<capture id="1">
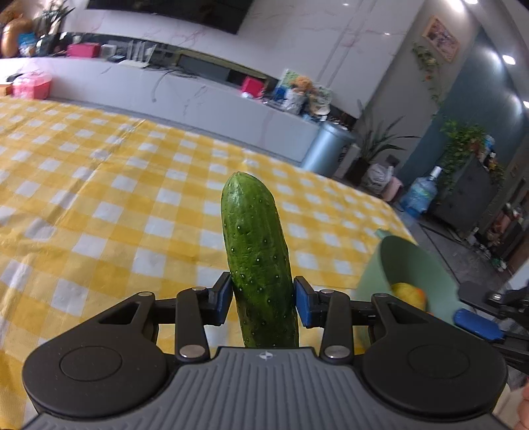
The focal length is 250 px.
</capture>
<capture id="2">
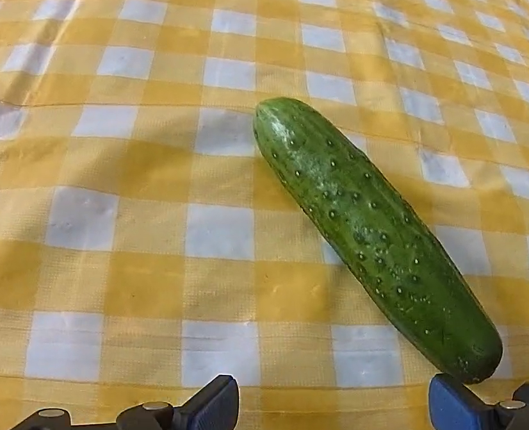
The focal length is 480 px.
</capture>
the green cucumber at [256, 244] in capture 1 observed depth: 0.12 m
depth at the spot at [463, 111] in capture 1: 1.80 m
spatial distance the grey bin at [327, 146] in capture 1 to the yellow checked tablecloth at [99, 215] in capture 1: 1.49 m
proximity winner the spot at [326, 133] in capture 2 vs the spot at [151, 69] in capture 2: The spot at [326, 133] in capture 2
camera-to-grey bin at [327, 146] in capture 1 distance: 1.51 m
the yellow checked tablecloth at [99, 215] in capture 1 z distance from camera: 0.22 m
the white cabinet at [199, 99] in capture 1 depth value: 1.41 m
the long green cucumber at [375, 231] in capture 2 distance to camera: 0.19 m
